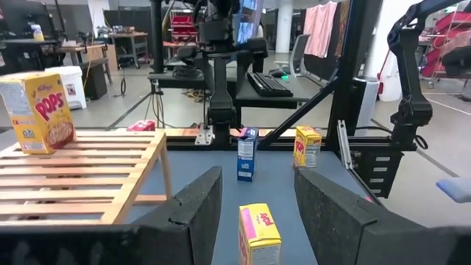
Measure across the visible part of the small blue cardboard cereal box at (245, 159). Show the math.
Actual size: about 13.8 cm
Edge pixels: (243, 180), (249, 127)
Size in pixels = sqrt((249 - 243)^2 + (180 - 127)^2) = 53 px
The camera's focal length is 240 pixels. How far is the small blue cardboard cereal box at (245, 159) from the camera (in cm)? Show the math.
Distance = focal length * actual size / size in pixels = 240 * 13.8 / 53 = 62.5 cm
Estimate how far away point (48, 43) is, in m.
3.385
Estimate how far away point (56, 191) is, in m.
0.302
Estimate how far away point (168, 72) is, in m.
1.186
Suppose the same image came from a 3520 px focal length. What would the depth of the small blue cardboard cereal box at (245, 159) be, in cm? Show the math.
Distance = focal length * actual size / size in pixels = 3520 * 13.8 / 53 = 916.5 cm
